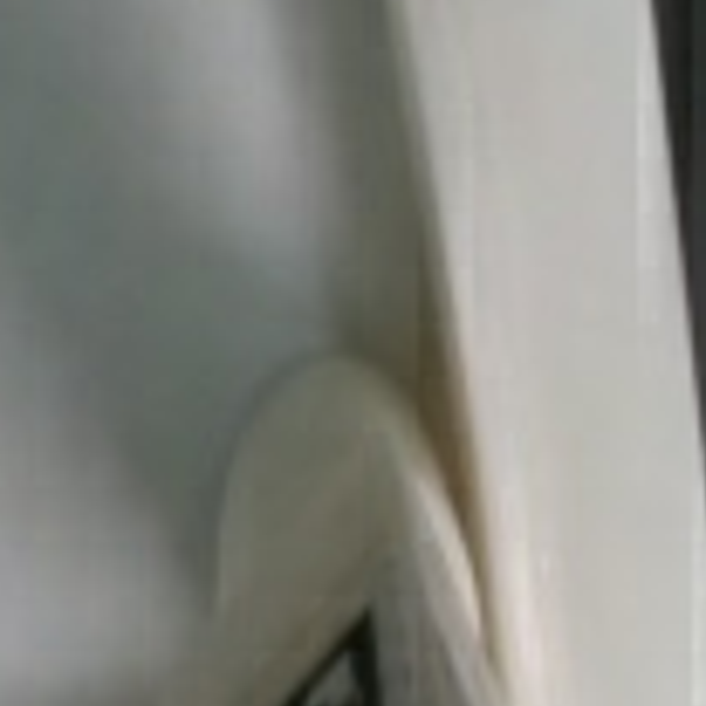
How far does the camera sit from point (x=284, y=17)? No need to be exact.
~6 inches
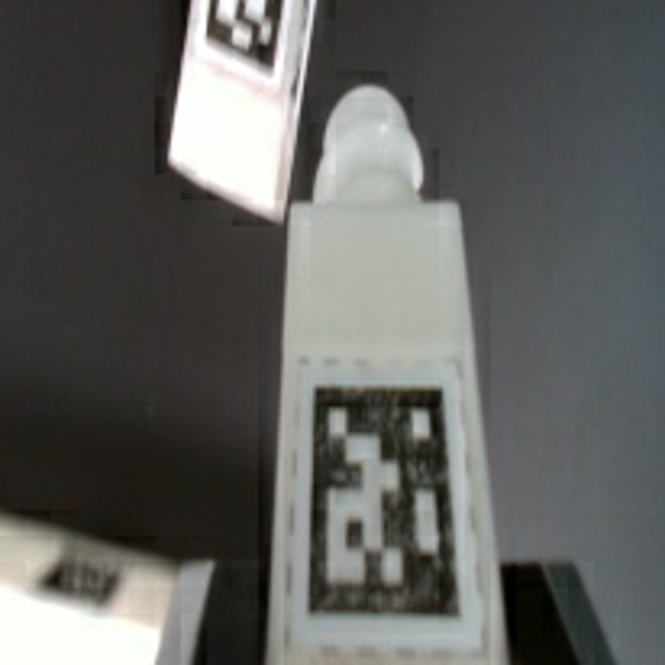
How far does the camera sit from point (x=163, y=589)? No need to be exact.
~7 inches
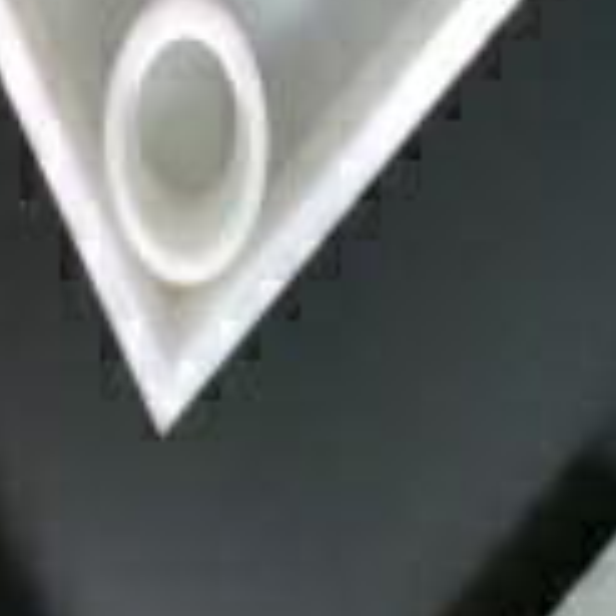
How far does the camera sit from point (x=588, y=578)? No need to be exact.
~8 inches
